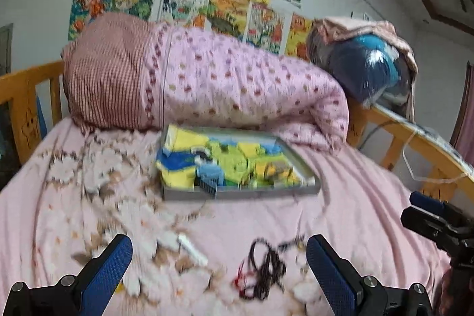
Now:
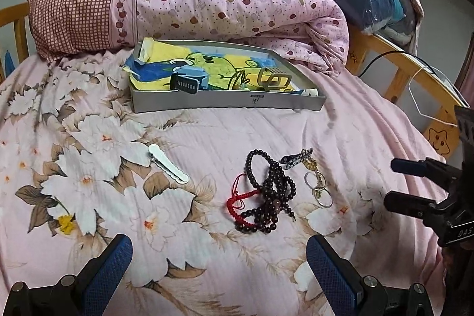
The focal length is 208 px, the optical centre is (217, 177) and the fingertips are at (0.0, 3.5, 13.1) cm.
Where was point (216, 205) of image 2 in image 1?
[227, 281]
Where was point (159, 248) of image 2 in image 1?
[186, 308]
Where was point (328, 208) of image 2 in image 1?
[312, 283]
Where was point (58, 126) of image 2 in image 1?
[102, 206]
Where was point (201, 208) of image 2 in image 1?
[216, 283]
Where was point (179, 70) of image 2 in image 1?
[200, 169]
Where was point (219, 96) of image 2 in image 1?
[232, 194]
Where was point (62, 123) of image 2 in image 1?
[105, 203]
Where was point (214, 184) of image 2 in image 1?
[225, 268]
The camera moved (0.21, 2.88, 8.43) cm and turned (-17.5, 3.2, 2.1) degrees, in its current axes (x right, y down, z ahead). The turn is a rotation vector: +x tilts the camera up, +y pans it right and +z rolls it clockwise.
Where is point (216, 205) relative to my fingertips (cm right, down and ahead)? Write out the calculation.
Same point in image 1: (227, 281)
Lens distortion: too large to triangulate
Depth by eye ≈ 18.5 cm
Right of the camera = (x − centre x) × depth / focal length = (216 − 217) × 18.5 / 208 = -0.1 cm
Down from the camera = (y − centre y) × depth / focal length = (205 − 177) × 18.5 / 208 = 2.5 cm
From the fingertips = (right, down, depth) − fingertips = (-0.1, 2.5, 18.5) − (0.0, 3.5, 13.1) = (-0.1, -1.0, 5.4) cm
Between the fingers? no
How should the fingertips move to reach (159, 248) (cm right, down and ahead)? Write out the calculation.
Same point in image 1: (186, 308)
Lens distortion: significant, but it mostly cancels in the depth
Corrected for the turn = (186, 308) rotated by (17.5, -3.2, -2.1) degrees = (182, 233)
Parallax in x = 182 − 159 = 23 px
Pixels from centre = 182 − 217 = -35 px
Depth = (focal length × move right − pixels from centre × move ahead) / parallax = (208 × 0.21 − (-35) × 8.43) / 23 = (43.68 − (-295.05)) / 23 = 338.73 / 23 = 14.7 cm
Right of the camera ≈ -4.4 cm
Down from the camera ≈ 5.4 cm
From the fingertips = (right, down, depth) − fingertips = (-4.4, 5.4, 14.7) − (0.0, 3.5, 13.1) = (-4.4, 1.9, 1.6) cm
Between the fingers? no
